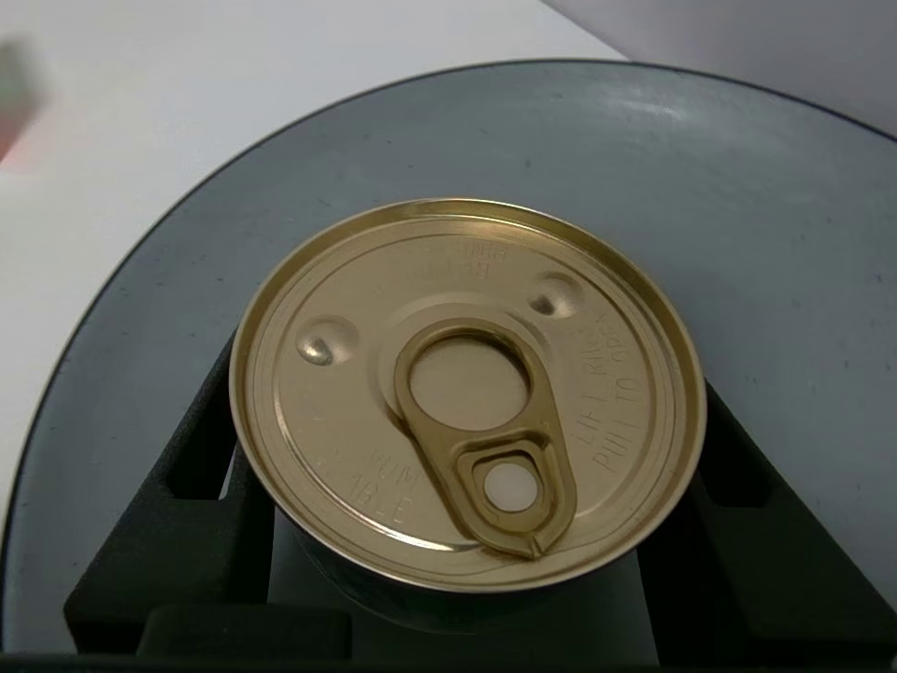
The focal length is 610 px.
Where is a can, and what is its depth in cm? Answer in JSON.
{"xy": [467, 388], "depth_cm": 9.4}
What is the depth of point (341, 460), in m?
0.09
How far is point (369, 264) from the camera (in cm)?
10.5
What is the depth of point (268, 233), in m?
0.19
